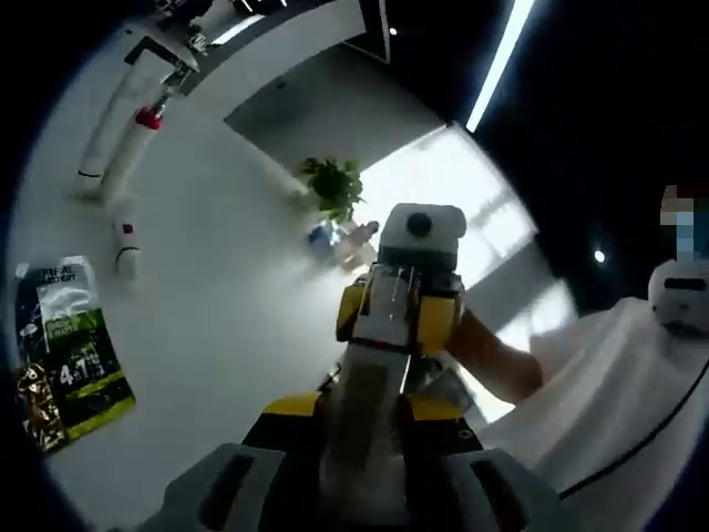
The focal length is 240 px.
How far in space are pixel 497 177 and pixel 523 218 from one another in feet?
1.819

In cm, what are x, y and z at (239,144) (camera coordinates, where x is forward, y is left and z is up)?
(81.6, 58.3, 66.4)

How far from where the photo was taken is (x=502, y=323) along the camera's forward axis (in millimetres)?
2337

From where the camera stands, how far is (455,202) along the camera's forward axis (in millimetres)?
2269

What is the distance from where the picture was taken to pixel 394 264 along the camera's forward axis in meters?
0.214

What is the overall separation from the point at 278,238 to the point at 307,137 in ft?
7.546

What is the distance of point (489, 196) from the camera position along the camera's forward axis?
220.8 cm

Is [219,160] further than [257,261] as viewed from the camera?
Yes

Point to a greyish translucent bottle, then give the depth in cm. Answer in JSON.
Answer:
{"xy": [362, 388], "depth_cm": 9.8}

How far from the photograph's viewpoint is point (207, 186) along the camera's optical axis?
0.407 meters

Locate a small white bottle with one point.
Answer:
(127, 246)

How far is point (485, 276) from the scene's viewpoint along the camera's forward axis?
232.1 centimetres

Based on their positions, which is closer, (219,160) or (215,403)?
(215,403)

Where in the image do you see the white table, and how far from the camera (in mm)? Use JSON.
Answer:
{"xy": [233, 288], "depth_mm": 334}

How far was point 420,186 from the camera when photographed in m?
2.284

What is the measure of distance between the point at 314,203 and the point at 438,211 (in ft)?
3.257

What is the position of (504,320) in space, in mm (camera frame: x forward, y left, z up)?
(2331, -1580, -369)

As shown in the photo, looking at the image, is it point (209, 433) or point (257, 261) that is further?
point (257, 261)

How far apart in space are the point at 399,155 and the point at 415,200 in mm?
545

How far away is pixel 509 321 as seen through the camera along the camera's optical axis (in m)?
2.323

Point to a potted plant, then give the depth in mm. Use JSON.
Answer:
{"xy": [332, 187], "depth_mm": 1054}
